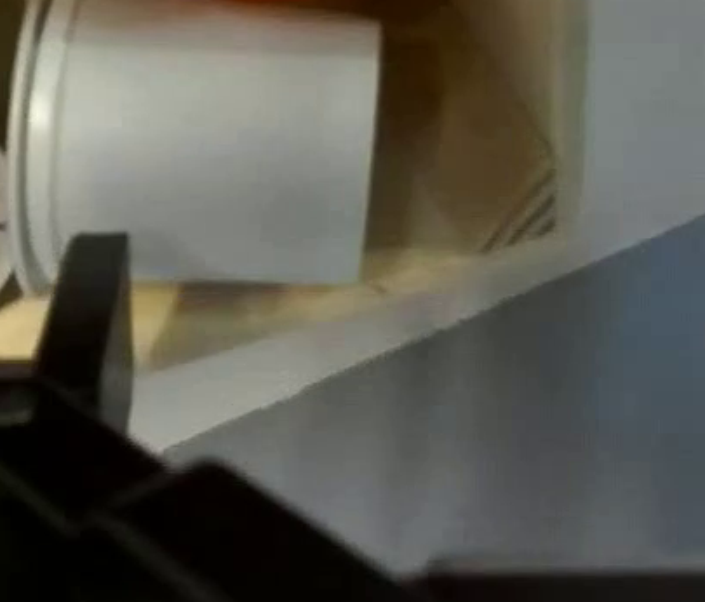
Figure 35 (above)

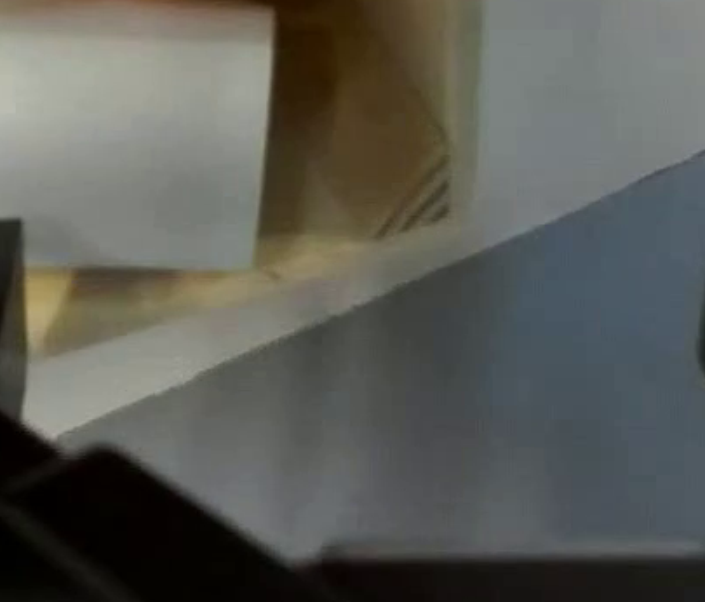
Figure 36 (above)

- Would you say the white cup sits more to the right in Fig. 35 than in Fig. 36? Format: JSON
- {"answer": "yes"}
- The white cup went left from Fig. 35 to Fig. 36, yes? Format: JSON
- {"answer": "yes"}
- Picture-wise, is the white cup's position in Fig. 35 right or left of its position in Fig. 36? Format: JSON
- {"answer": "right"}
